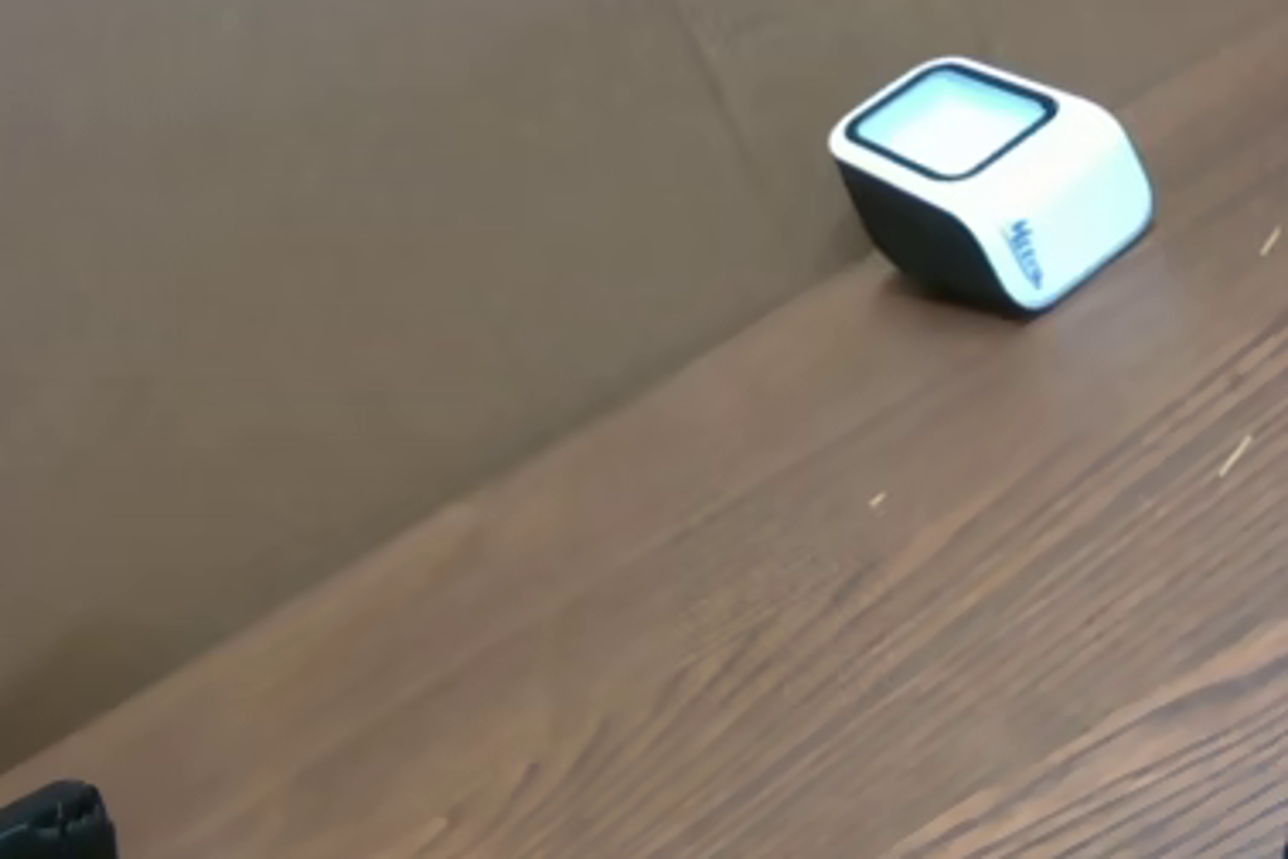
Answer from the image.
[request] Give your best guess for how wide the white cube-shaped scanner is. [inches]
[reply] 4.5
[request] For this image, determine the depth of the white cube-shaped scanner. [inches]
[reply] 18.7
